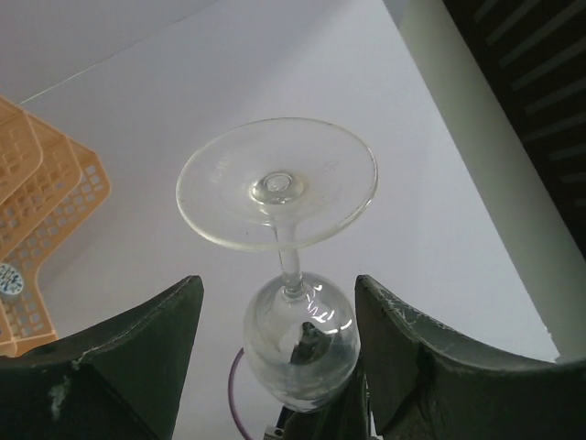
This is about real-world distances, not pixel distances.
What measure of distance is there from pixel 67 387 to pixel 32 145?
0.532 metres

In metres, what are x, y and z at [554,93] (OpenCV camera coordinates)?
(1.282, -0.649, 1.756)

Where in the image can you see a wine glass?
[300, 344]

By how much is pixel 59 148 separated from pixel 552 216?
2401 millimetres

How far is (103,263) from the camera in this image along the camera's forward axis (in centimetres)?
70.9

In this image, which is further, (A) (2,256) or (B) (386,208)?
(B) (386,208)

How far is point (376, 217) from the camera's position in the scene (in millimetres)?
740

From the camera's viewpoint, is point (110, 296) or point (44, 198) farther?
point (110, 296)

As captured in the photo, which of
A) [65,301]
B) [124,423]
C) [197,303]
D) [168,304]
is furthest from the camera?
[65,301]

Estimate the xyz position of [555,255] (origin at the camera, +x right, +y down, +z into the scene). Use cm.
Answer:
(150.0, 18.6, 204.8)

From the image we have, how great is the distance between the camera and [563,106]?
1.751 meters

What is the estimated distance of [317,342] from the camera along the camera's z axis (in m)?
0.183

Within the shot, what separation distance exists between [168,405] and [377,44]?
79.0 centimetres

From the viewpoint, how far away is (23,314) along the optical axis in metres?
0.579

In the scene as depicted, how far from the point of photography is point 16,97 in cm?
69.6

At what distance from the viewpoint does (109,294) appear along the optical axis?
2.317 ft

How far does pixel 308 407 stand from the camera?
0.223 m

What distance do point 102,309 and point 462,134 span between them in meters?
2.013
